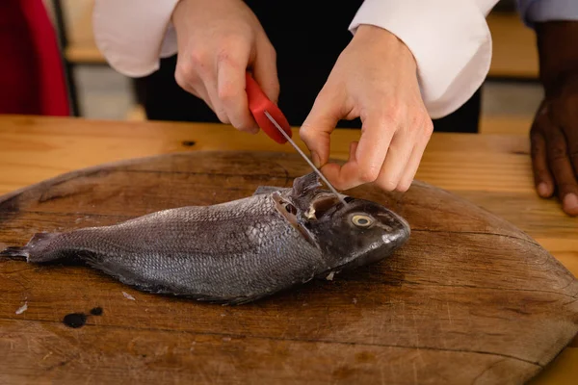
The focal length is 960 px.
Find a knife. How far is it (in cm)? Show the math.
Pixel: (274, 124)
Endpoints: (246, 73), (343, 204)
Size in pixels = √((343 − 246)² + (204 − 73)²) = 163 px
Physical size ≈ 12.5 cm
Depth = focal length × physical size ÷ size in pixels = 960 × 12.5 ÷ 163 = 73.6 cm
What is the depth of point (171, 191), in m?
0.831
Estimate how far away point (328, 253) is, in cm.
70.9
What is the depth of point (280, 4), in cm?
94.0
